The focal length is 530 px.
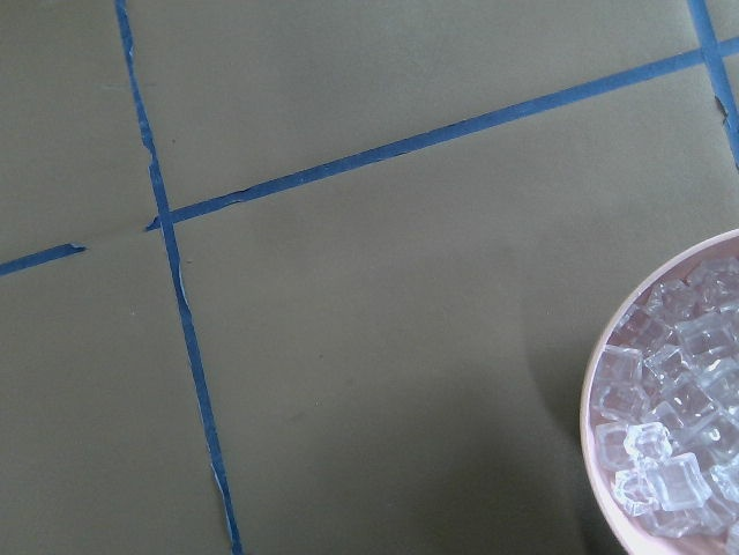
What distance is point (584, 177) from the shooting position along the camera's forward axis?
36.2cm

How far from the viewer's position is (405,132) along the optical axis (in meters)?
0.386

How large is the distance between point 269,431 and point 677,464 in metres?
0.267

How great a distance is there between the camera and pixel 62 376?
434 mm

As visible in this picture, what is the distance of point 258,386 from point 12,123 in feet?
1.012

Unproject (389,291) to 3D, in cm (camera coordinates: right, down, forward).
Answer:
(1.4, 1.2, 38.5)

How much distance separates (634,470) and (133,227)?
1.273 feet

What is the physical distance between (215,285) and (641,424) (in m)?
0.303

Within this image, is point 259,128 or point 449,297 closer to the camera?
point 449,297

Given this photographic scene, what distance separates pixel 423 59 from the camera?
385 millimetres

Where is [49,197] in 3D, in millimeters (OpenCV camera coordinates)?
(-266, -65, 440)

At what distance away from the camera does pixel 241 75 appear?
41.1 cm

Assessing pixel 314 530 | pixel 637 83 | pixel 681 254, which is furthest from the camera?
pixel 314 530

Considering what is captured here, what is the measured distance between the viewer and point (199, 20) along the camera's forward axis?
42.0cm

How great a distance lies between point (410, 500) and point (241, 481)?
12.8cm

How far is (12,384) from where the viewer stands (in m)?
0.443

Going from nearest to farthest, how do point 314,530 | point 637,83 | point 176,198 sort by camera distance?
1. point 637,83
2. point 314,530
3. point 176,198

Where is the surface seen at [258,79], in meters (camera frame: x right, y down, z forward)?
(-0.086, -0.150, 0.409)

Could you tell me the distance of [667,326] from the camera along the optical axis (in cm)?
30.6

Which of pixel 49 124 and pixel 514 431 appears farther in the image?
pixel 49 124

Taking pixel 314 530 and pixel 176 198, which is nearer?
pixel 314 530

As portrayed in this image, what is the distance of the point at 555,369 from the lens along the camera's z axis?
363 millimetres
